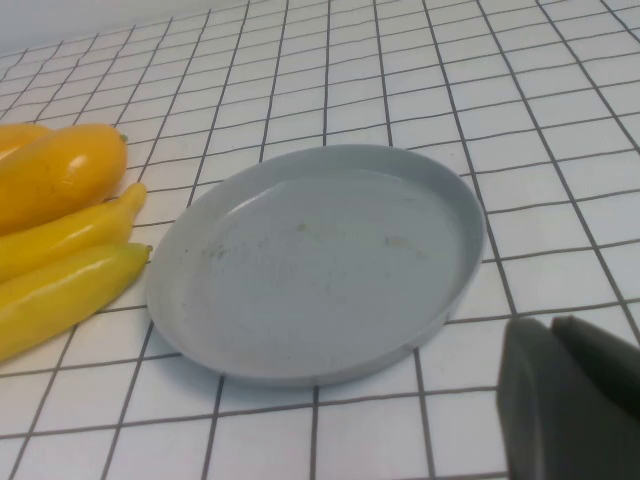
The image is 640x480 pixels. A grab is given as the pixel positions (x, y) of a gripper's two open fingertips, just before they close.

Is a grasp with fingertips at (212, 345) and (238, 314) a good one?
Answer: No

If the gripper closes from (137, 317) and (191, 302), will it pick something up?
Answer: Yes

